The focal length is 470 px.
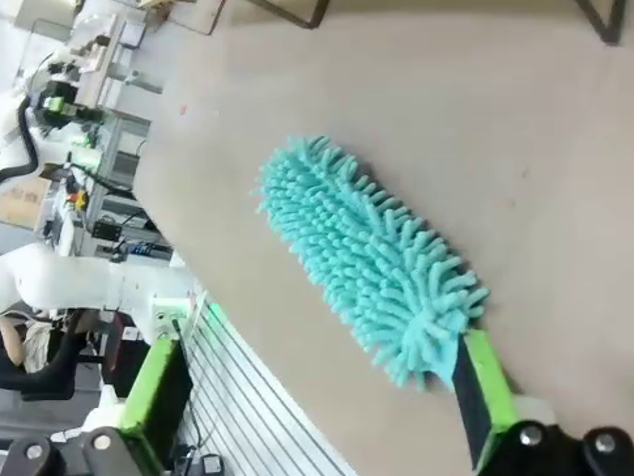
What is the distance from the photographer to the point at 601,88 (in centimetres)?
27.4

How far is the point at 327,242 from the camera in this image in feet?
1.374

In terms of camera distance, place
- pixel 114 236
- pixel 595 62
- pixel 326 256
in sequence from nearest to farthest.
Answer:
pixel 595 62, pixel 326 256, pixel 114 236

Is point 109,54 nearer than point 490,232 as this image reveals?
No

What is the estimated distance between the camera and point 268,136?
618mm

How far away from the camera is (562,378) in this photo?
26.8cm

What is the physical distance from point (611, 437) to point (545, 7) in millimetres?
344

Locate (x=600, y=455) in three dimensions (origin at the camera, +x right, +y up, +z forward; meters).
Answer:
(0.062, -0.047, 0.082)

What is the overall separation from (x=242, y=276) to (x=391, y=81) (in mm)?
312

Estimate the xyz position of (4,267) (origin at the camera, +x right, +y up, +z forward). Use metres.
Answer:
(-0.613, -0.061, 0.785)

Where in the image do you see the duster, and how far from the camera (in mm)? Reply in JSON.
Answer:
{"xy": [367, 254], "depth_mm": 384}

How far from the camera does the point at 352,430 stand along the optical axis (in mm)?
406

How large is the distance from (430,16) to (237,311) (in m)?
0.422

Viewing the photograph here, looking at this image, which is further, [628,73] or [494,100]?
[494,100]

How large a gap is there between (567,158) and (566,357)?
0.438ft

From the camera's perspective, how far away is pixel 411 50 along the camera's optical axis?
0.432 meters

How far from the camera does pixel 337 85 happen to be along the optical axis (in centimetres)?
51.4

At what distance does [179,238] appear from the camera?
0.800 meters
